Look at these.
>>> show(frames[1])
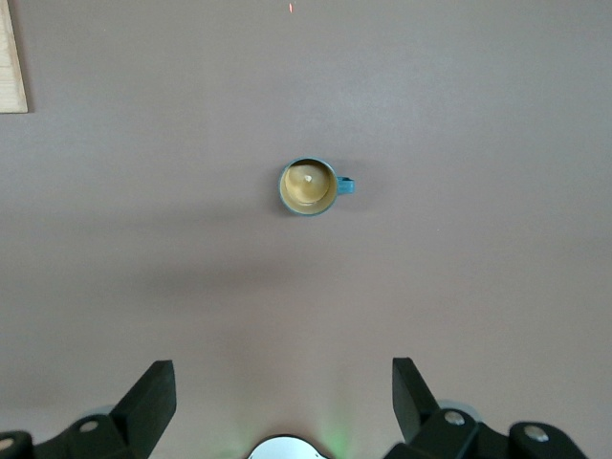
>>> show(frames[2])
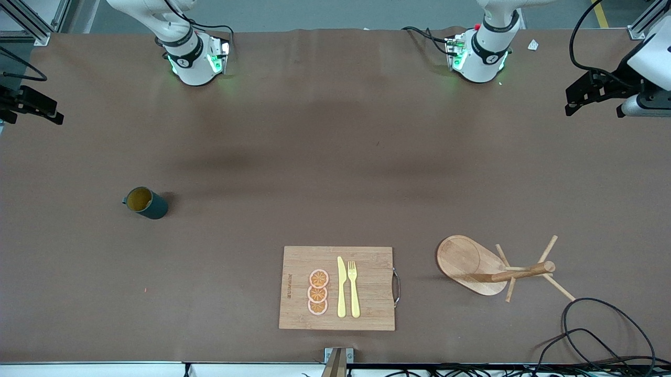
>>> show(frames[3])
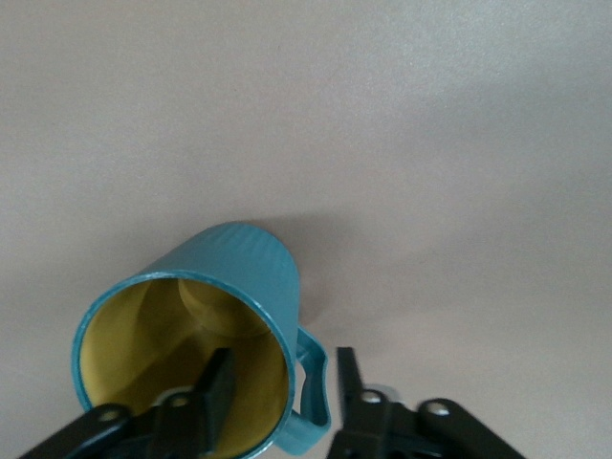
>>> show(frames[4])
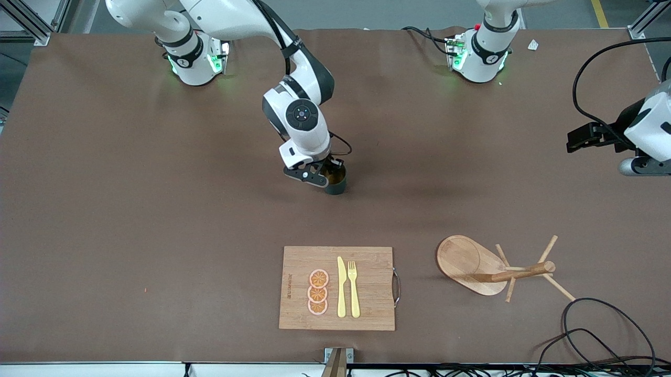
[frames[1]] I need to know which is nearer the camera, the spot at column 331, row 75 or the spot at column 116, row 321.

The spot at column 331, row 75

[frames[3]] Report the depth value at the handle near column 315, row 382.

182 millimetres

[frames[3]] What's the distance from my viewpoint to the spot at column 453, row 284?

221 millimetres

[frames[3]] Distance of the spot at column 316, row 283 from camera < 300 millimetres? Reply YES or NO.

YES

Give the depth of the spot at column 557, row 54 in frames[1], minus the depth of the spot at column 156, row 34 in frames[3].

360 millimetres

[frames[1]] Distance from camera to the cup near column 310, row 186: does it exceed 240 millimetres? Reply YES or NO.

YES

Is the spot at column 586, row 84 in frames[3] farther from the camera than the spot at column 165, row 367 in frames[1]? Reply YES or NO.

YES

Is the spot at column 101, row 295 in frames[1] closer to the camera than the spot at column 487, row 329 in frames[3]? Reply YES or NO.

NO

